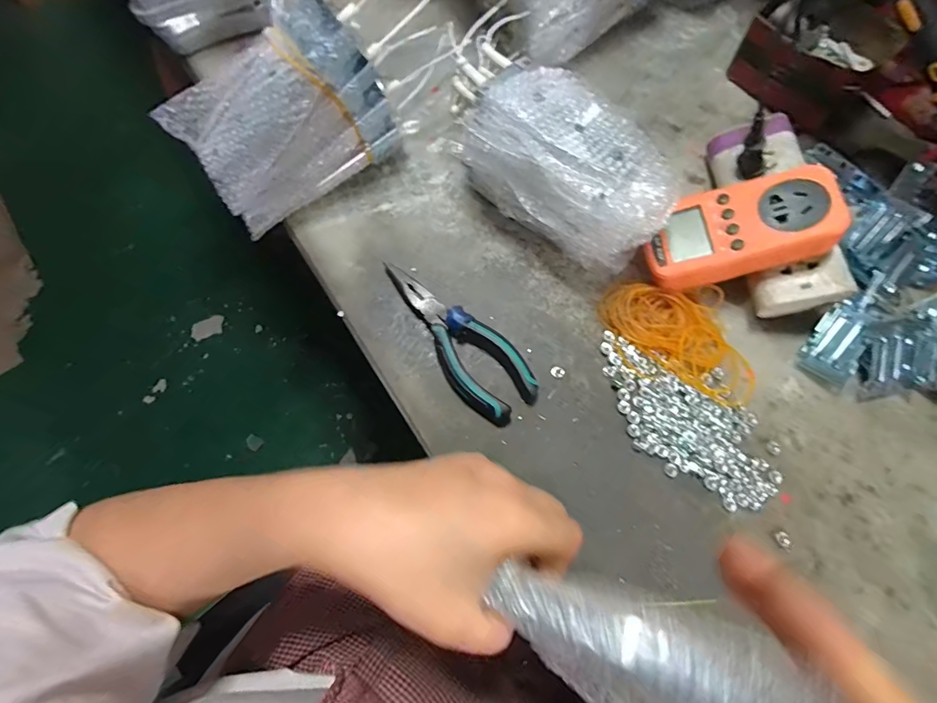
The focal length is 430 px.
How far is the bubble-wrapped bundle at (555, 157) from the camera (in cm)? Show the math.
Edge pixels: (480, 93), (656, 233)
True span parallel to the image plane ≈ 18.1 cm
Span in the image = √((656 - 480)² + (233 - 93)²) = 225 px
Depth = focal length × true span / span in the image = 430 × 18.1 / 225 = 34.6 cm
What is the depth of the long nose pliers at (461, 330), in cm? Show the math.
Edge pixels: (385, 264), (510, 421)
True span parallel to the image plane ≈ 15.9 cm
Span in the image = √((510 - 385)² + (421 - 264)²) = 201 px
Depth = focal length × true span / span in the image = 430 × 15.9 / 201 = 34.0 cm
